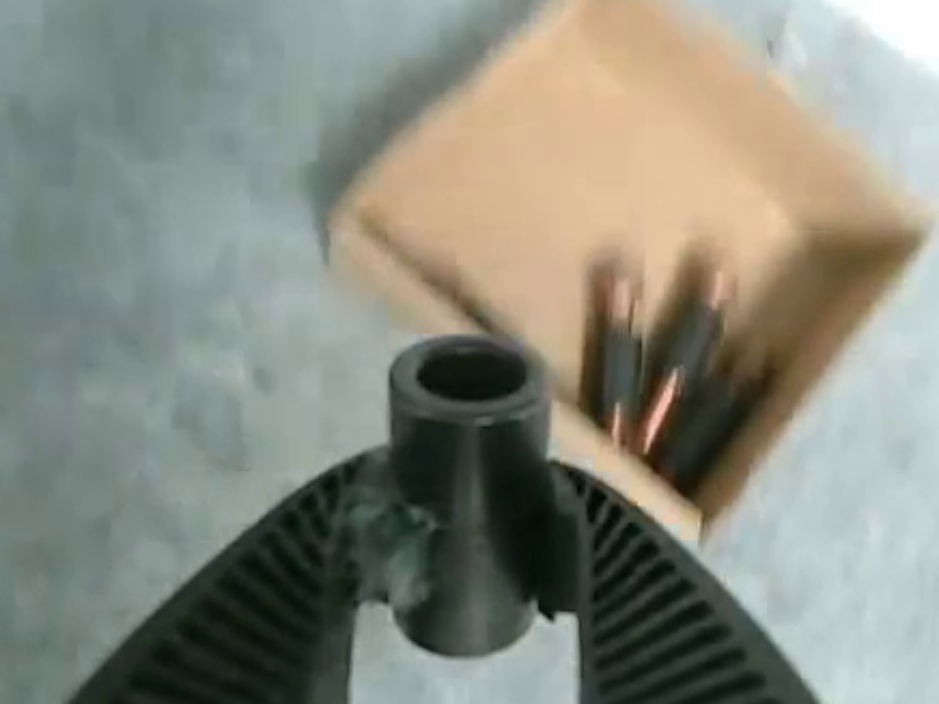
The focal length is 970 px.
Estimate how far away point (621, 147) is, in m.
0.384
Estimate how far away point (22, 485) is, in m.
0.309
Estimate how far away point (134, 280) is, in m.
0.334
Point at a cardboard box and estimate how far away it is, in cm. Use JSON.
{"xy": [623, 128], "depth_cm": 38.7}
